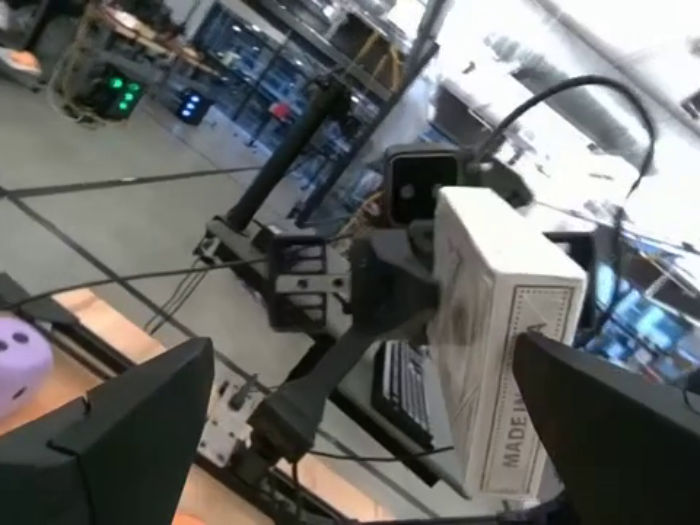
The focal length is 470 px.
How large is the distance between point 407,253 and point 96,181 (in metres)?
3.374

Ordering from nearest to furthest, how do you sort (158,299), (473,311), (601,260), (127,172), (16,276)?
1. (473,311)
2. (601,260)
3. (16,276)
4. (158,299)
5. (127,172)

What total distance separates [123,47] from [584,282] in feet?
16.086

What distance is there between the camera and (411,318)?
0.694ft

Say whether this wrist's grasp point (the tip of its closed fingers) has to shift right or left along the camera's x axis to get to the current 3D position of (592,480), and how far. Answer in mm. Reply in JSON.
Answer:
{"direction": "right", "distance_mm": 39}

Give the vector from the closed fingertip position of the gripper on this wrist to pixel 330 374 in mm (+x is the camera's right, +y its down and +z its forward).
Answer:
(-31, 133, 536)

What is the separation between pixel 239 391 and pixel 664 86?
13.707 ft

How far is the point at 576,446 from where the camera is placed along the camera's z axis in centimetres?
8.7

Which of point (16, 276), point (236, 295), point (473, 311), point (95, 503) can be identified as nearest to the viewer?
point (95, 503)

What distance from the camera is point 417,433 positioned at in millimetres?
950

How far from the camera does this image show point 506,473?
12.3cm

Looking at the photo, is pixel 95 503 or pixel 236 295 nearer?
pixel 95 503

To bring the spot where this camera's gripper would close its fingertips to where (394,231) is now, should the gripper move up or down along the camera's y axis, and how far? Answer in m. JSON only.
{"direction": "up", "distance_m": 0.037}

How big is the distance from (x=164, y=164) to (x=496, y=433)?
4652mm

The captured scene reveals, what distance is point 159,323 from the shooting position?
2340 millimetres

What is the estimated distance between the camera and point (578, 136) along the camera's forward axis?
4.482 m

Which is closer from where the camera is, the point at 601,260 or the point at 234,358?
the point at 601,260

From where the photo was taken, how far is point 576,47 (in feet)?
12.569

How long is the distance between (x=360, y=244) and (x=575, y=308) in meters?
0.154

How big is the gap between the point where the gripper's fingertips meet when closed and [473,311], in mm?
35

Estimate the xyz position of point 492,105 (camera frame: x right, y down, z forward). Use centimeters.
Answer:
(126.1, -140.2, 431.7)

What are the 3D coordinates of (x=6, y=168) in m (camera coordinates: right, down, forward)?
(-1.896, -0.521, 2.468)

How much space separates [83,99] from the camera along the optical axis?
3.856 metres

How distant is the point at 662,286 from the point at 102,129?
16.835 feet

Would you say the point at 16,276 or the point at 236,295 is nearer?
the point at 16,276

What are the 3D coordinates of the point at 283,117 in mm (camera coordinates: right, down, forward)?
(-709, -1532, 4962)

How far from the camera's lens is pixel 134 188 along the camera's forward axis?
3.428 m
